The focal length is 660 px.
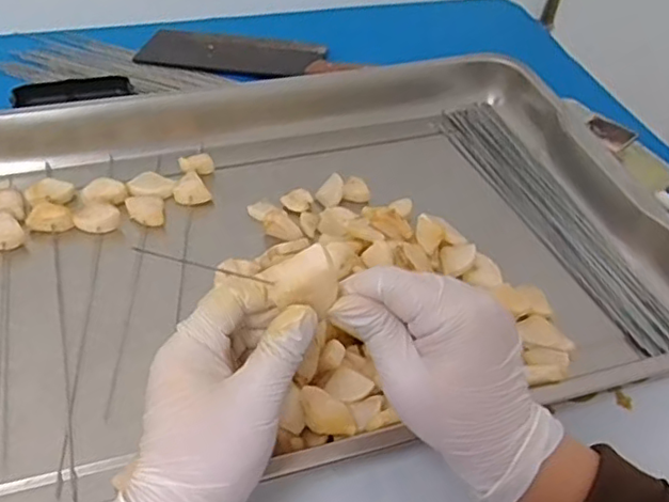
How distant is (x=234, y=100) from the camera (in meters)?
0.655

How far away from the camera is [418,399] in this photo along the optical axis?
323mm

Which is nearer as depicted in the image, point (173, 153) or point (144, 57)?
point (173, 153)

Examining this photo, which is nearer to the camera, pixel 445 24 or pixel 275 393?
pixel 275 393

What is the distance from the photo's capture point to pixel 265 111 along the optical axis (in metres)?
0.668

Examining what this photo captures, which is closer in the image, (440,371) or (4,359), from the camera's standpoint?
(440,371)

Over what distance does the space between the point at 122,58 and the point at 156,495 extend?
0.589 m

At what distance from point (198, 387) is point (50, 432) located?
169 millimetres

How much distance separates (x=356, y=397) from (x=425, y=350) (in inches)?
3.89

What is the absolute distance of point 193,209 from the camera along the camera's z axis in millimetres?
577

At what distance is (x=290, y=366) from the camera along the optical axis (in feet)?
1.050

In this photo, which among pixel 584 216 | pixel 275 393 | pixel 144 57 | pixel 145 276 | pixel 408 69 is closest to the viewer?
pixel 275 393

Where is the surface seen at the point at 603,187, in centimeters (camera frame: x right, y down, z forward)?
(23.1, -5.3, 57.5)

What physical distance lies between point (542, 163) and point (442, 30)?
33.1 cm

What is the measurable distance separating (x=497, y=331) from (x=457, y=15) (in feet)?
2.155

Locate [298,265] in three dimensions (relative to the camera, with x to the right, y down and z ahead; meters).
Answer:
(-0.017, 0.008, 0.315)

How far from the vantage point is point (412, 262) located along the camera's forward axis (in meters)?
0.501

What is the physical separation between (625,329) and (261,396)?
328mm

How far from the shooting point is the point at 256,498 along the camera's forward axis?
37.4cm

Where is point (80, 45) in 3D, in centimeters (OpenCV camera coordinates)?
(-28.5, -22.8, 76.2)

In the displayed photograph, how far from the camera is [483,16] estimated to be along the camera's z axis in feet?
2.889

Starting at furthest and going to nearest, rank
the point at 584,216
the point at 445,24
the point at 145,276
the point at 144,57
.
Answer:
1. the point at 445,24
2. the point at 144,57
3. the point at 584,216
4. the point at 145,276

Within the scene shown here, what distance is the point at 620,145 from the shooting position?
0.643 metres
